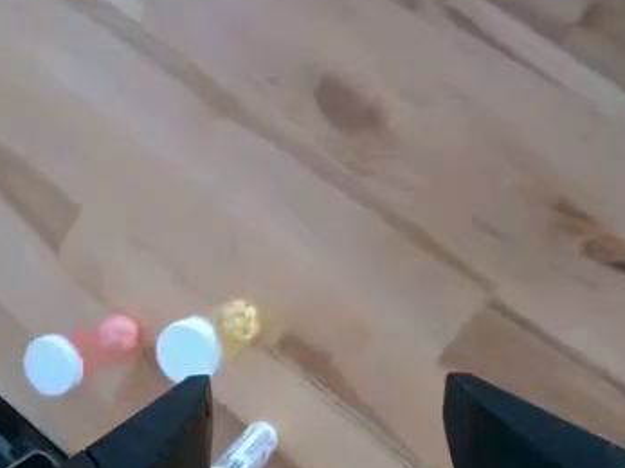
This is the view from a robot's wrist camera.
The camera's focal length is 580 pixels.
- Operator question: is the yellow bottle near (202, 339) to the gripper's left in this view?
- Yes
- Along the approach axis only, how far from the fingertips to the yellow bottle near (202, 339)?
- 11.4 centimeters
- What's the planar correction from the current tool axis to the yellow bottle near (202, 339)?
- 4.2 centimeters left, 4.0 centimeters down
